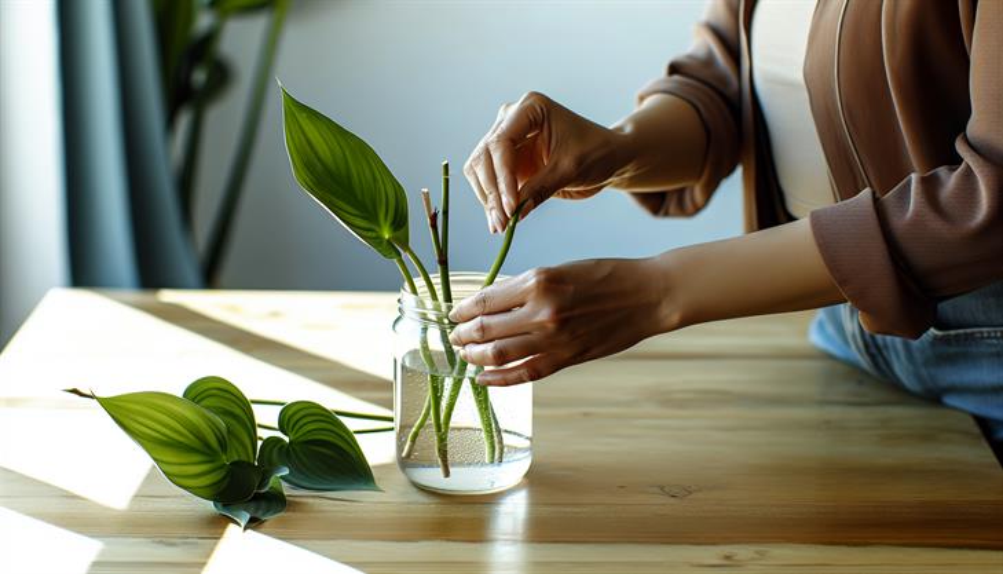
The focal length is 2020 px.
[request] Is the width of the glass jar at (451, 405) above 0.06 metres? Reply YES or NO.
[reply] YES.
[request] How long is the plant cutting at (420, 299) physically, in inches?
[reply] 13.5
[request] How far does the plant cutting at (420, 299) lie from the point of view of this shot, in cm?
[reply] 151.0
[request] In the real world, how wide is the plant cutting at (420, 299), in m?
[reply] 0.094
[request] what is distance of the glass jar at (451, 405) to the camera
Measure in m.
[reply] 1.524
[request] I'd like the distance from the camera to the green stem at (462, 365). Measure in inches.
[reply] 59.8
